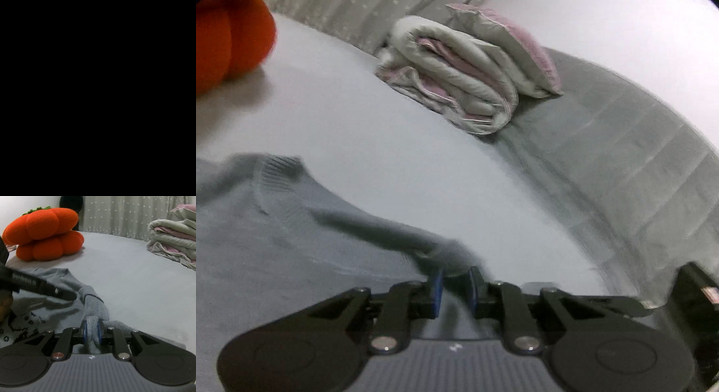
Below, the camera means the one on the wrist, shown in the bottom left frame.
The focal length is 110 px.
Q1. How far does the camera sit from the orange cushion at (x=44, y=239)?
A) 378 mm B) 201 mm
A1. A)

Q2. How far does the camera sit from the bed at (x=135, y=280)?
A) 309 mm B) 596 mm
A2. A)

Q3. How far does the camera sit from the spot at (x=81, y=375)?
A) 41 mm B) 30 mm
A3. A)

